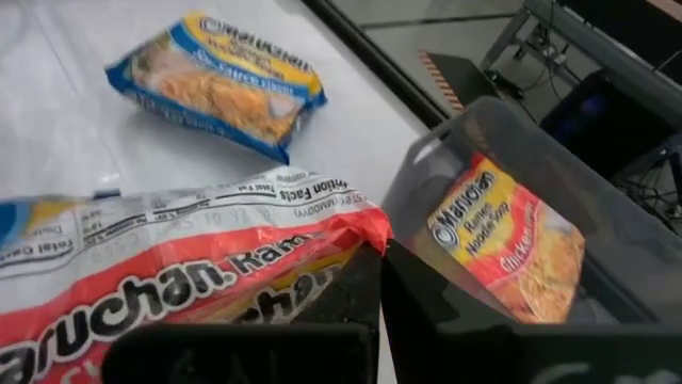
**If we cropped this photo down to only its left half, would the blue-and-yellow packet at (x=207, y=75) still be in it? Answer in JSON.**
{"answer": "yes"}

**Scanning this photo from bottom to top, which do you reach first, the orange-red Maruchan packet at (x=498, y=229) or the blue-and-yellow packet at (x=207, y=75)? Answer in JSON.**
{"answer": "the orange-red Maruchan packet"}

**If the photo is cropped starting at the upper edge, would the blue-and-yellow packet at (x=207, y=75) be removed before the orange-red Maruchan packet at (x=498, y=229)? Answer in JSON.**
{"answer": "yes"}

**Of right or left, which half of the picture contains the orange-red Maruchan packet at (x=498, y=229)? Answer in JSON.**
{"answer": "right"}

